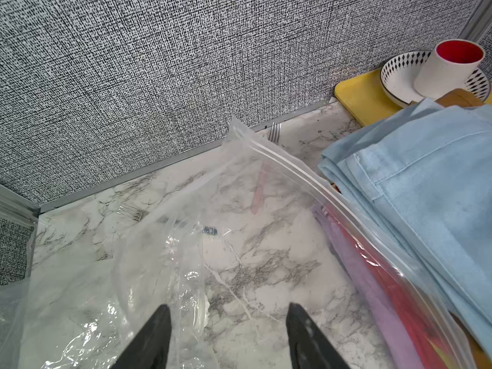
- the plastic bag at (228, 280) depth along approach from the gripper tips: 21 cm
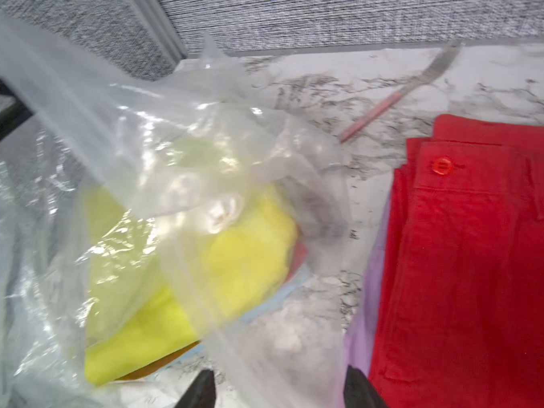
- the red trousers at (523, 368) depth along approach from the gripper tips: 6 cm
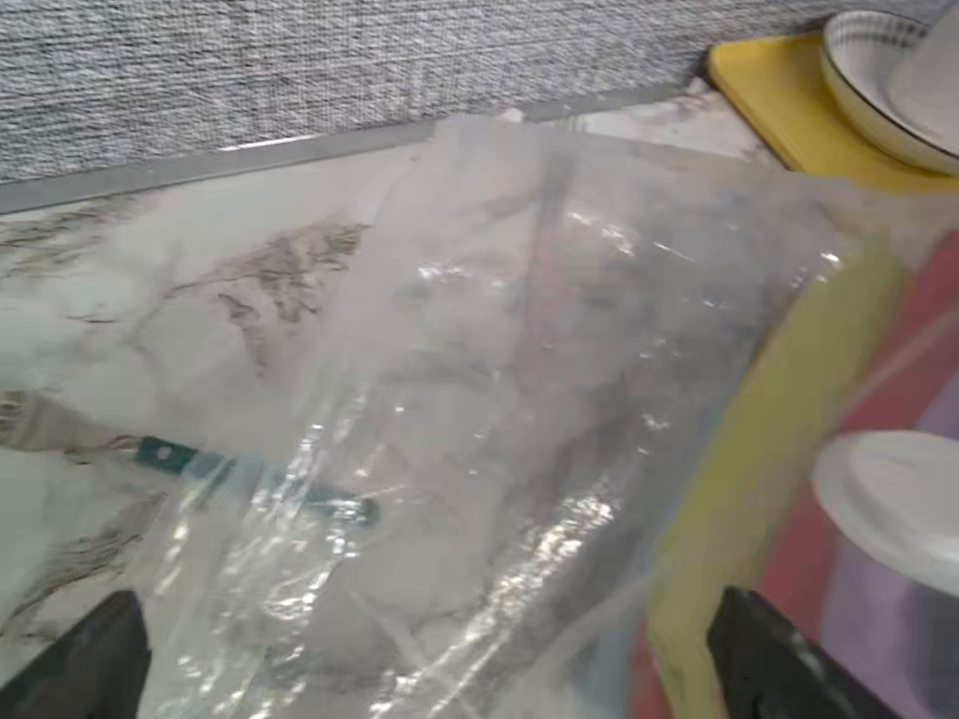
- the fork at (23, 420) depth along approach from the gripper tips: 15 cm
